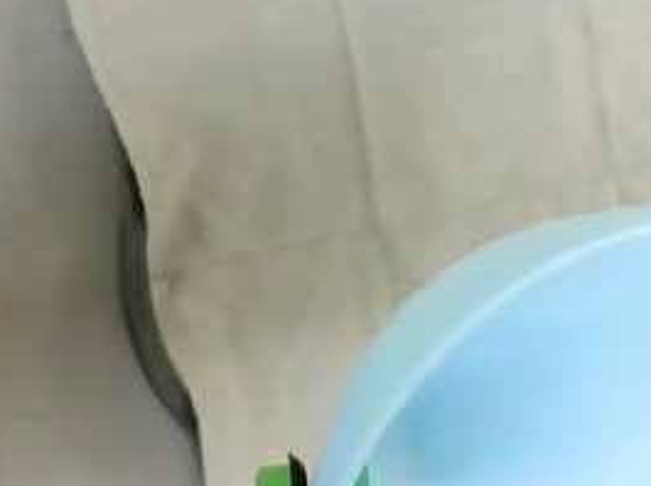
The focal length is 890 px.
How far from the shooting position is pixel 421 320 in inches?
6.16

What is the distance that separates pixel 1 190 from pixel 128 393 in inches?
4.19

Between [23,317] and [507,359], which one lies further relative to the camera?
[23,317]

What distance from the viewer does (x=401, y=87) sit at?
372 mm

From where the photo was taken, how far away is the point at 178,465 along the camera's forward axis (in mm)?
399

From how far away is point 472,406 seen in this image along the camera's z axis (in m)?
0.18

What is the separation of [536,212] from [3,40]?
0.795ft

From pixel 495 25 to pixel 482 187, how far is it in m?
0.07

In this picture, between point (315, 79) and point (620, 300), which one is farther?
point (315, 79)

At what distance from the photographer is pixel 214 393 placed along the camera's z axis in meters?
0.39

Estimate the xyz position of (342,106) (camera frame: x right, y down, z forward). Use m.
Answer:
(0.007, -0.057, 0.367)

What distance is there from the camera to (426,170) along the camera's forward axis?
0.38m

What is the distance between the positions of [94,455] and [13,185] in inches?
5.10

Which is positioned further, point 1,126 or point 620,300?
point 1,126

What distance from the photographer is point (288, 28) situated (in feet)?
1.16

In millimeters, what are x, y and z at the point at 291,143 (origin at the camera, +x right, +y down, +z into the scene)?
(-14, -41, 365)

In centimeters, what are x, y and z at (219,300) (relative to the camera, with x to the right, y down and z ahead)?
(-4.4, 2.5, 37.4)

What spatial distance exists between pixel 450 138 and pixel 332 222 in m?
0.06

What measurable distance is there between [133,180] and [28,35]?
74 mm

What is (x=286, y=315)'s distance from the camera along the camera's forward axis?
381mm

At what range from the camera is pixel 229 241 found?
14.51 inches
